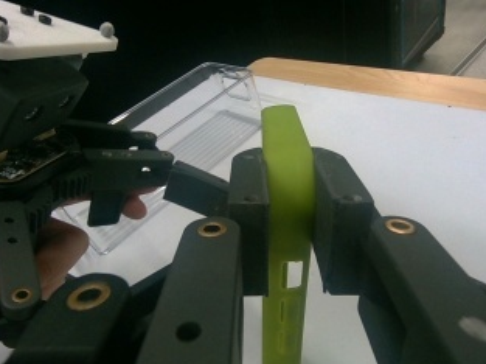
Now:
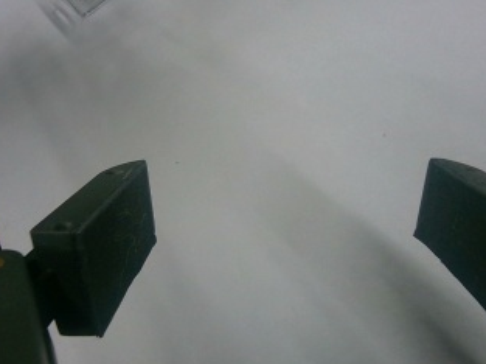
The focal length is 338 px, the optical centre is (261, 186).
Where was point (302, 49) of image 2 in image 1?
[334, 349]
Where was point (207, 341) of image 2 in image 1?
out of view
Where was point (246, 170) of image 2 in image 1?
out of view
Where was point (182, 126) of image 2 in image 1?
out of view
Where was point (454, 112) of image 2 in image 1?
out of view
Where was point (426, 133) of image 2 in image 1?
out of view
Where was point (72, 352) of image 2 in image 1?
out of view
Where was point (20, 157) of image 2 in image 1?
out of view
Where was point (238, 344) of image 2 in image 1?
out of view
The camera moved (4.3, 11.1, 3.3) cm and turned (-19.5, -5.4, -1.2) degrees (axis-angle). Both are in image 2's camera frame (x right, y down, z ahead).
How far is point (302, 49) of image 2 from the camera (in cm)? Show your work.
Match in image 1: (334, 349)
Lens distortion: small
Corrected for the turn = (334, 349) rotated by (19.5, 5.4, 1.2) degrees = (358, 227)
Shift in y = 227 - 49 = 178 px
Pixels from centre = 227 - 186 = 41 px
Depth = (focal length * move down - pixels from centre * move ahead) / shift = (338 * 11.1 - 41 * 3.3) / 178 = (3751.8 - 135.3) / 178 = 3616.5 / 178 = 20.3 cm
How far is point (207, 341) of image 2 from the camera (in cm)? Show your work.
Match in image 1: out of view, so can't triangulate
Estimated depth: about 13.4 cm
